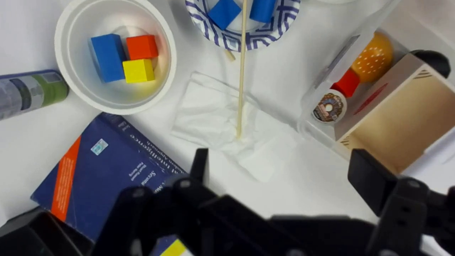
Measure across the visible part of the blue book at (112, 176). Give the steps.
True size ~ 18.7 cm
Edge pixels: (70, 225), (145, 138)
Size in the image = sqrt((145 - 70)**2 + (225 - 138)**2) = 115 px
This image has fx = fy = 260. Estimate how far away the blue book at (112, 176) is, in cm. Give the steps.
Depth = focal length * true size / size in the image = 260 * 18.7 / 115 = 42.3 cm
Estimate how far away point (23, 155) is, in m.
0.439
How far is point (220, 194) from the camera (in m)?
0.451
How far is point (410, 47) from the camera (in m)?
0.377
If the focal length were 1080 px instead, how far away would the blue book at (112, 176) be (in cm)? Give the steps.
Depth = focal length * true size / size in the image = 1080 * 18.7 / 115 = 175.6 cm
